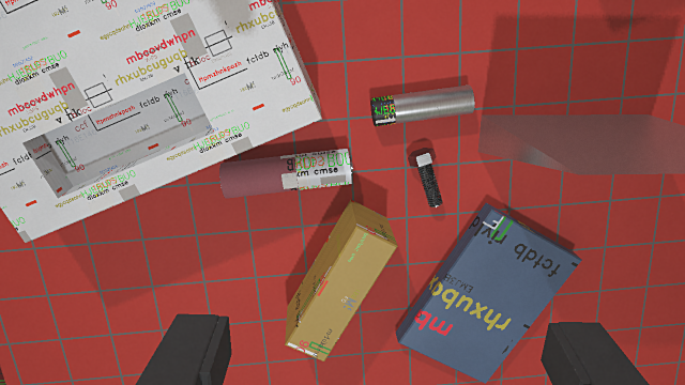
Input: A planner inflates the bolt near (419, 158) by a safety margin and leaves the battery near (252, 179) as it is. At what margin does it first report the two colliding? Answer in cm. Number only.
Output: 2.9
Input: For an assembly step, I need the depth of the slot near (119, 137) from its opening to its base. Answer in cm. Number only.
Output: 1.6
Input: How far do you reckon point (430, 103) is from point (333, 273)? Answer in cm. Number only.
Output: 9.6
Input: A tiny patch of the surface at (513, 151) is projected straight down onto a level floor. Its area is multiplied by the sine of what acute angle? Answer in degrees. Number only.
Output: 0
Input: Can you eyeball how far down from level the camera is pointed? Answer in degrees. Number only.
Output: 70
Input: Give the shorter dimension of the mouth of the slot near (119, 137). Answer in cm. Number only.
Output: 2.7
